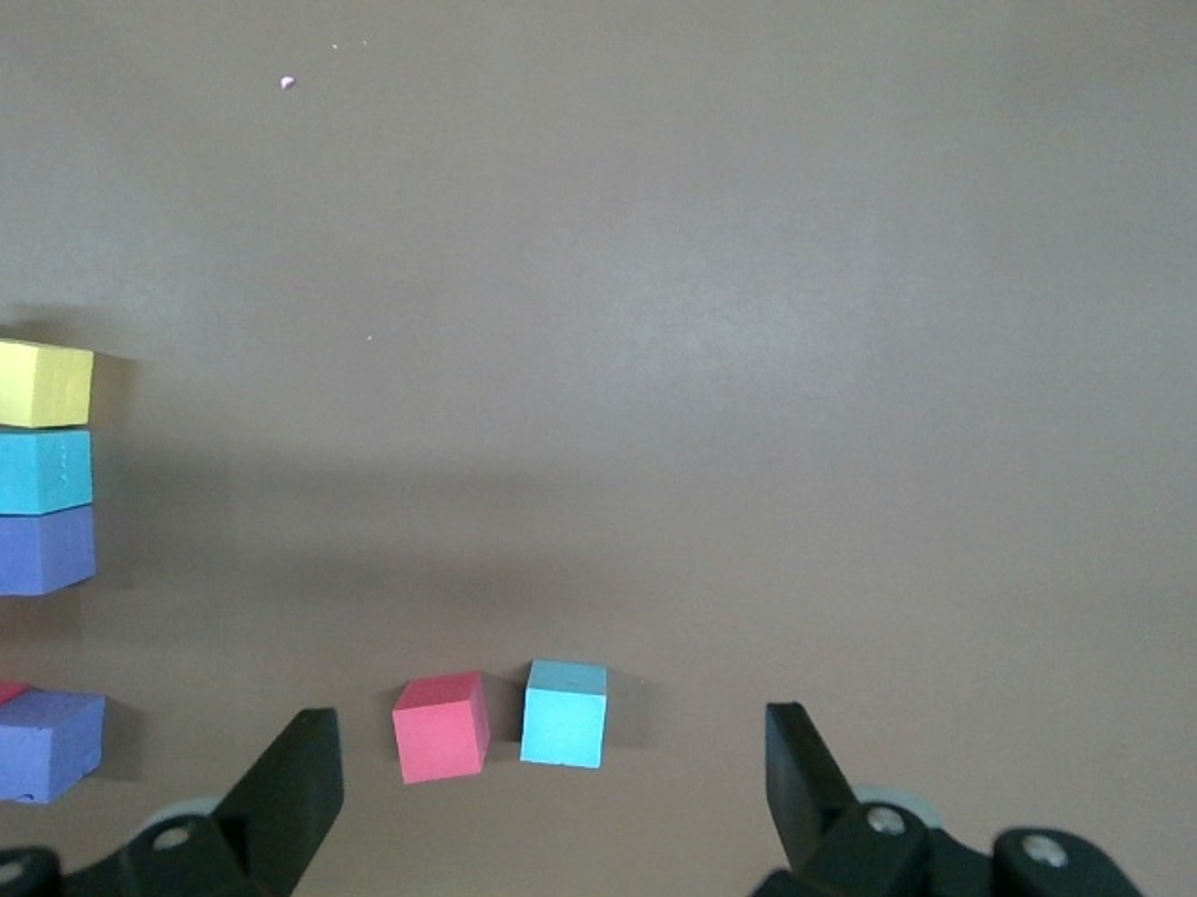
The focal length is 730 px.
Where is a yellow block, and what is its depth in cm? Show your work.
Pixel: (43, 378)
Endpoints: (46, 346), (46, 427)
Span in pixels = 427 - 346 = 81 px
True span ~ 5.9 cm
Distance = focal length * true span / span in pixels = 730 * 5.9 / 81 = 53.2 cm
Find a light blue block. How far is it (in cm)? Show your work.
Pixel: (567, 692)
Endpoints: (560, 763), (570, 662)
Span in pixels = sqrt((570 - 560)**2 + (763 - 662)**2) = 101 px
True span ~ 7.7 cm
Distance = focal length * true span / span in pixels = 730 * 7.7 / 101 = 55.7 cm
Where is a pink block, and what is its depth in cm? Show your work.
Pixel: (442, 729)
Endpoints: (434, 676), (448, 776)
Span in pixels = sqrt((448 - 434)**2 + (776 - 676)**2) = 101 px
True span ~ 7.7 cm
Distance = focal length * true span / span in pixels = 730 * 7.7 / 101 = 55.7 cm
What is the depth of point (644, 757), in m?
0.61
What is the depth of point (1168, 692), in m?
0.61
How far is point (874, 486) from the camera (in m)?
0.59
